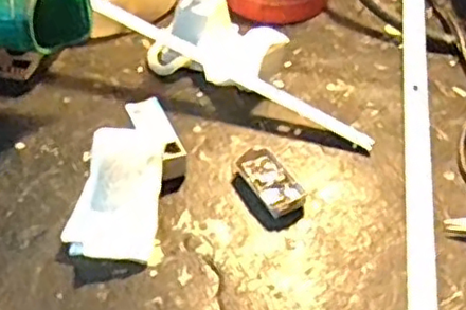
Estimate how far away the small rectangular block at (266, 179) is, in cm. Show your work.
Edges: (245, 151), (295, 211)
Real span ≈ 4.7 cm
Apparent span = √((295 − 245)² + (211 − 151)²) = 78 px
Focal length ≈ 680 px
Distance from the camera = focal length × real span / apparent span = 680 × 4.7 / 78 = 41.0 cm
